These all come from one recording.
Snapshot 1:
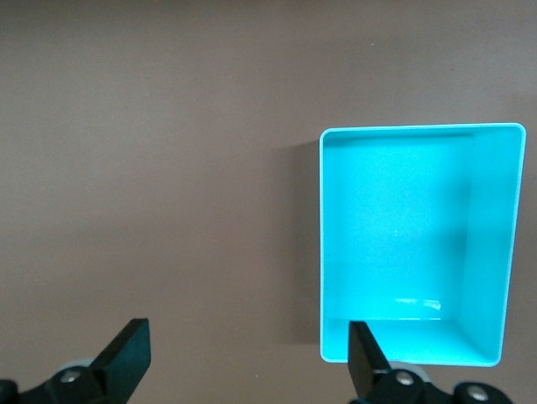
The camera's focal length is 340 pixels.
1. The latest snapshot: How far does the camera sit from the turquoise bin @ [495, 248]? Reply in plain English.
43.8 centimetres.
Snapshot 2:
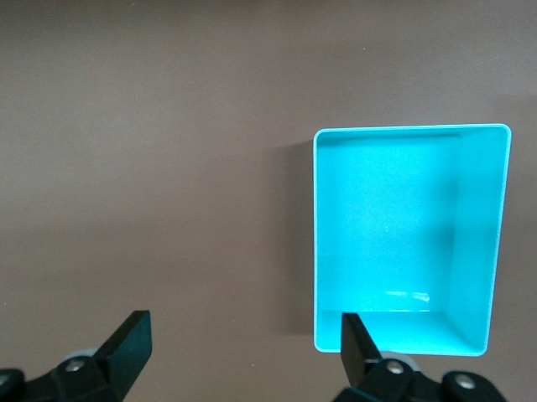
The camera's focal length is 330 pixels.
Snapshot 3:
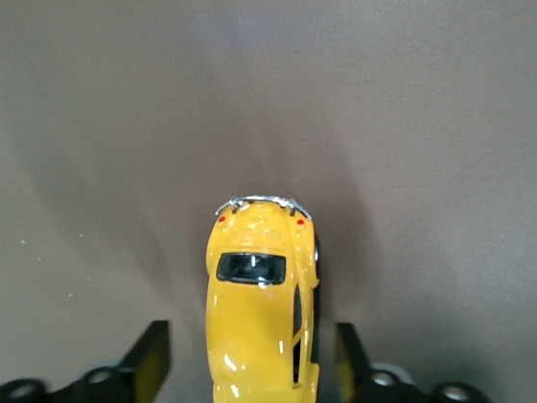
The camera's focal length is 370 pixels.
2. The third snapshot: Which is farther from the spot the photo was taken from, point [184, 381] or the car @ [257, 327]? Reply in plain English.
Point [184, 381], by depth.
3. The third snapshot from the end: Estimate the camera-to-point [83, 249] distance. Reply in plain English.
It's 58.8 centimetres away.
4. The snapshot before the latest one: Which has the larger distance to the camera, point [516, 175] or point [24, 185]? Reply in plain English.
It's point [24, 185].
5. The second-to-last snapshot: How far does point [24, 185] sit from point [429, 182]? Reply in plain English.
Estimated: 69.2 centimetres.
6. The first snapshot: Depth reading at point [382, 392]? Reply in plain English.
Its depth is about 9.8 centimetres.
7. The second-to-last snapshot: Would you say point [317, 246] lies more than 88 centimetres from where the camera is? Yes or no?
no
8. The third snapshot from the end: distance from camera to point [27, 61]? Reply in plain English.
Roughly 54.3 centimetres from the viewpoint.
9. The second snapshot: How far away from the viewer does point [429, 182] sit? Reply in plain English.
The camera is 50.8 centimetres from point [429, 182].
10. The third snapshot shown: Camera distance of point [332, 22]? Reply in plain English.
Close to 13.9 centimetres.
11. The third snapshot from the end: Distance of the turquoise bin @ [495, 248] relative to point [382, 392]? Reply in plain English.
My estimate is 43.3 centimetres.
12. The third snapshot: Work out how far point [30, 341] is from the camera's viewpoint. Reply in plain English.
The depth is 20.0 centimetres.
